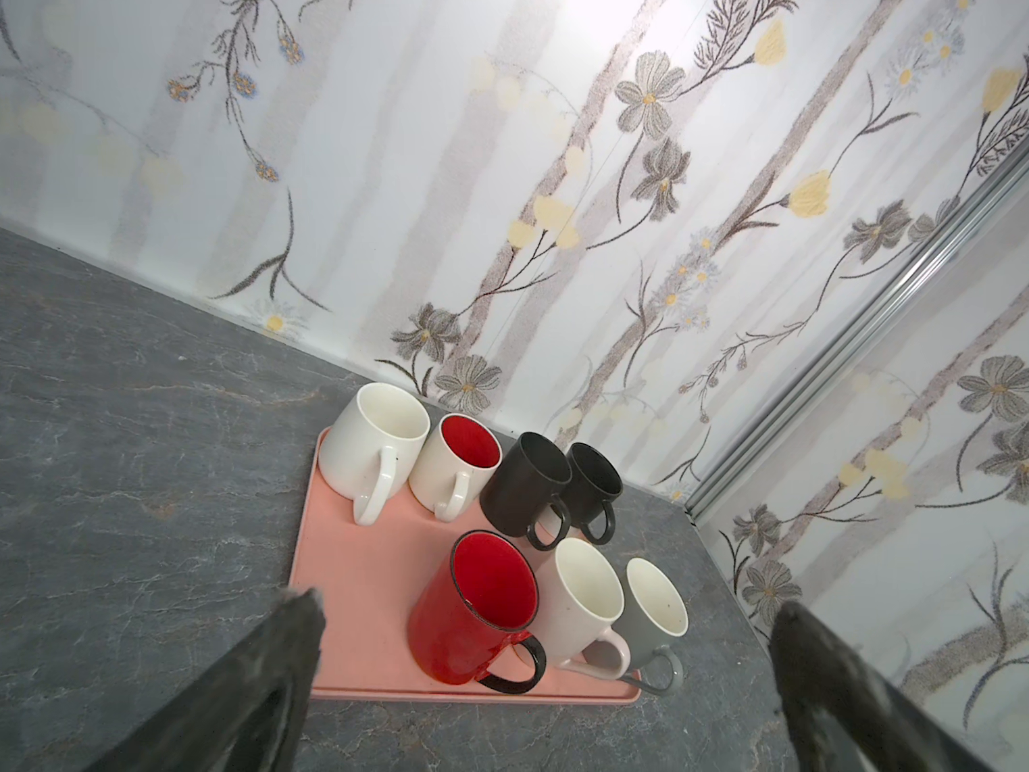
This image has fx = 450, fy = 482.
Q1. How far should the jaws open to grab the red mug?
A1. 10.6 cm

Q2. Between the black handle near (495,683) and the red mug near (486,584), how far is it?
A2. 7.3 cm

